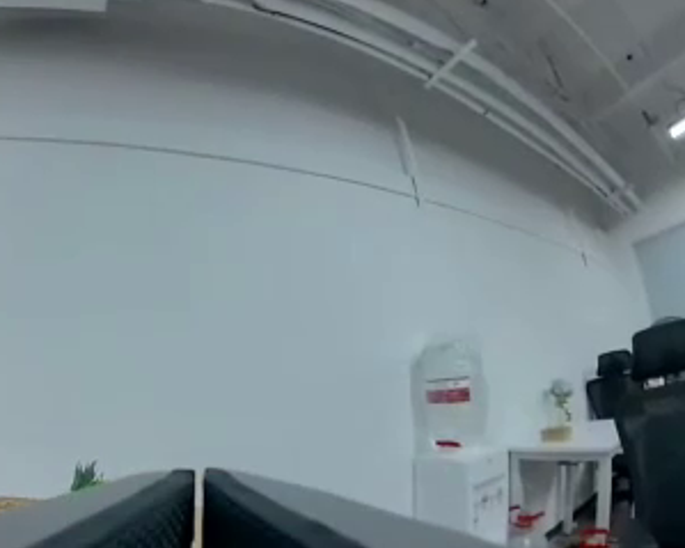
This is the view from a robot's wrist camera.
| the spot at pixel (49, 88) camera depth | 106.6 cm |
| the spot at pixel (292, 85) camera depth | 187.6 cm |
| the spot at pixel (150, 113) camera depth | 130.6 cm |
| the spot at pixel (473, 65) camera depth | 195.2 cm |
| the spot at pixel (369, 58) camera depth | 245.6 cm |
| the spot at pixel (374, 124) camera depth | 213.6 cm |
